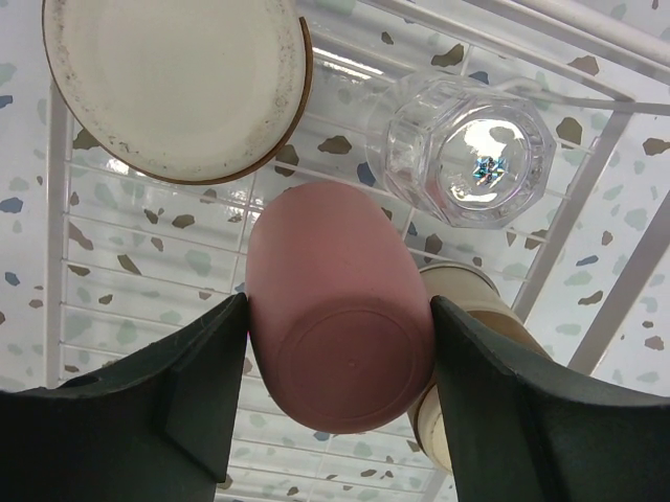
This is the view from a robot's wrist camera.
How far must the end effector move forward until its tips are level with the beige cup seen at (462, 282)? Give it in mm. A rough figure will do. About 45 millimeters
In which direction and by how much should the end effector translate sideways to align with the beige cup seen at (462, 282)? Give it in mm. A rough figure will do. Right 63 millimeters
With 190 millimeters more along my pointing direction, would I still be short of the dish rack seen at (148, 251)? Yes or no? No
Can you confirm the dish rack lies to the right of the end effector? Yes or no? No
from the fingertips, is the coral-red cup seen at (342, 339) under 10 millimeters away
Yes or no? No
